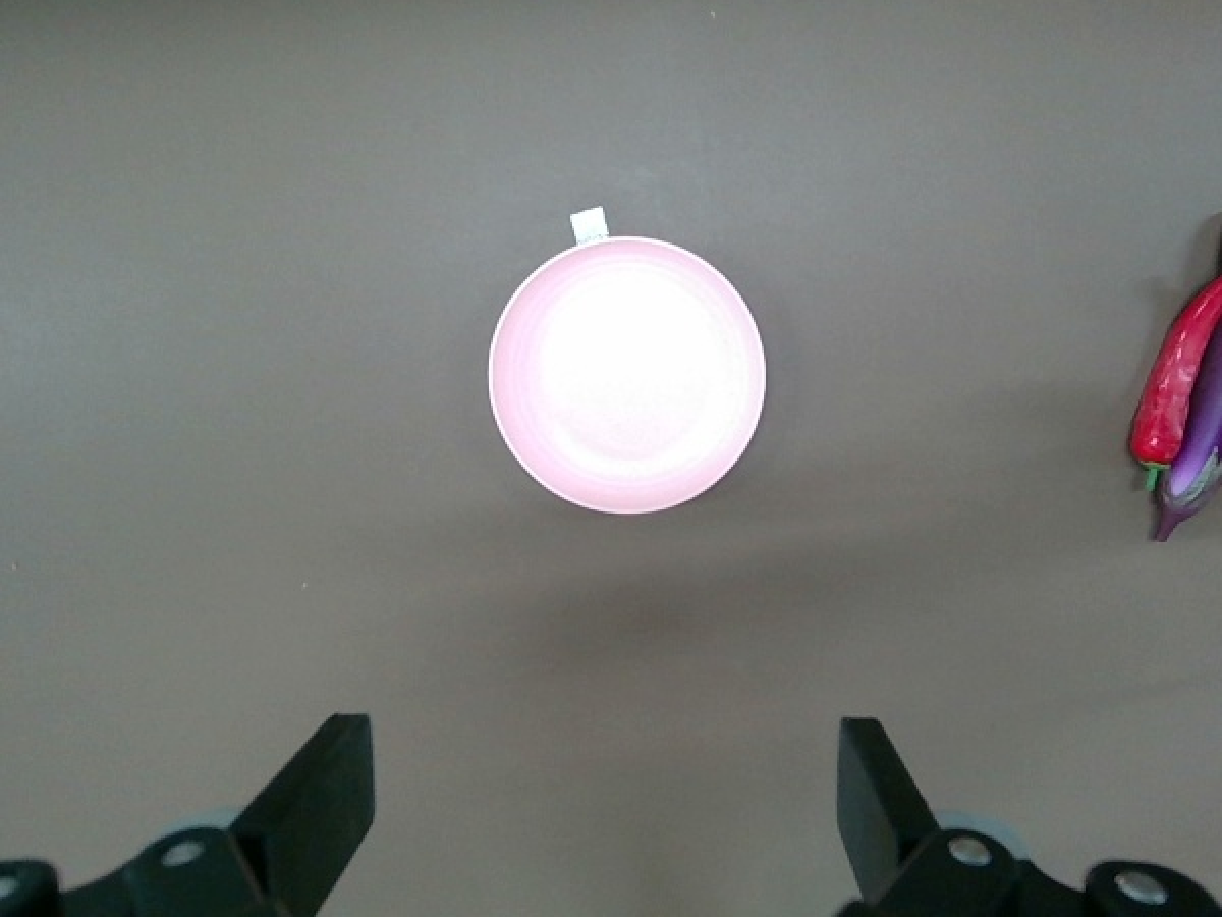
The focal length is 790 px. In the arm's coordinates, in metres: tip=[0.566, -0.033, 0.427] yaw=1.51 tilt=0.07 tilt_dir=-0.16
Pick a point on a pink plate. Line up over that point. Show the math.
Pink plate: pixel (626, 357)
Where the gripper would land: (648, 427)
Error right in the image ≈ -0.015 m
Error up in the image ≈ 0.052 m
Image right, in the arm's axes = (cos(yaw), sin(yaw)) = (cos(1.51), sin(1.51)) = (0.061, 0.998)
Image up, in the arm's axes = (-sin(yaw), cos(yaw)) = (-0.998, 0.061)
Move = error right × image right + error up × image up = -0.015 × (0.061, 0.998) + 0.052 × (-0.998, 0.061) = (-0.053, -0.012) m
Goal = tip + move = (0.566, -0.033) + (-0.053, -0.012) = (0.513, -0.045) m
Distance to move = √((-0.053)² + (-0.012)²) = 0.054 m
Lined up before the move (within 0.02 m)? 0.054 ≥ 0.02, so no
